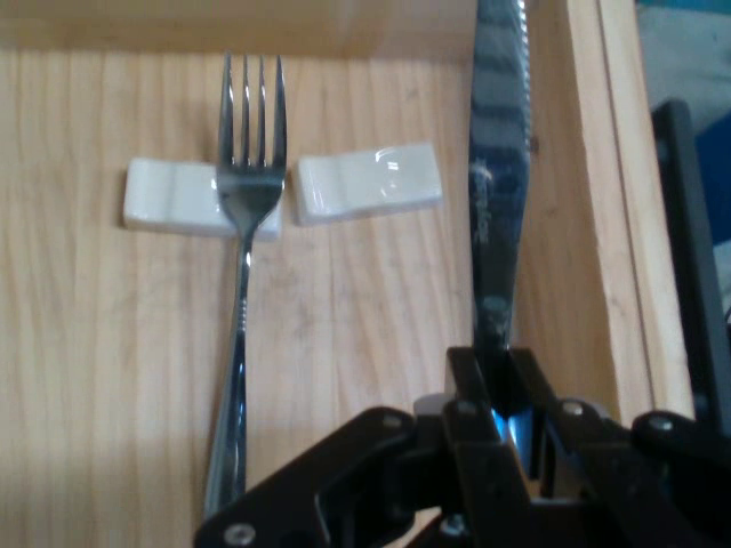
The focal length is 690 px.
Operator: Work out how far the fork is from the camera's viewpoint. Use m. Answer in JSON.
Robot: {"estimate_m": 0.340}
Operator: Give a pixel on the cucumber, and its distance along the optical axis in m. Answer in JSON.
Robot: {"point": null, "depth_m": null}
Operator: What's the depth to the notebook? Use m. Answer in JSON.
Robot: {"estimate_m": null}
